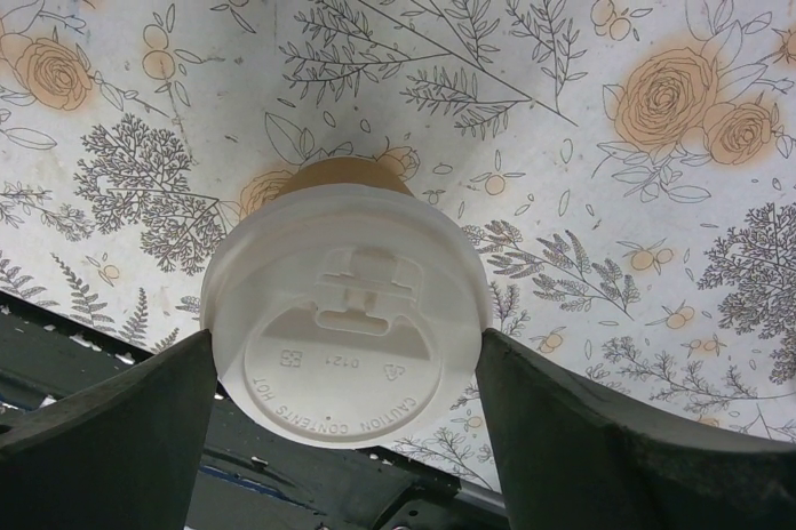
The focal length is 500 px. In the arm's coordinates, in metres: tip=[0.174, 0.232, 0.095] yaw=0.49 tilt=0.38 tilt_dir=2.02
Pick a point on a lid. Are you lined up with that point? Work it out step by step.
Lid: at (348, 314)
Where the gripper would land: (345, 340)
Error right in the image ≈ 0.001 m
Error up in the image ≈ 0.013 m
Image right, in the arm's axes = (cos(yaw), sin(yaw)) = (cos(0.49), sin(0.49)) = (0.882, 0.471)
Image up, in the arm's axes = (-sin(yaw), cos(yaw)) = (-0.471, 0.882)
Move = error right × image right + error up × image up = 0.001 × (0.882, 0.471) + 0.013 × (-0.471, 0.882) = (-0.005, 0.012) m
Goal = tip + move = (0.174, 0.232) + (-0.005, 0.012) = (0.169, 0.244) m
Distance to move = √((-0.005)² + 0.012²) = 0.013 m
Lined up (within 0.02 m)? 0.013 < 0.02, so yes
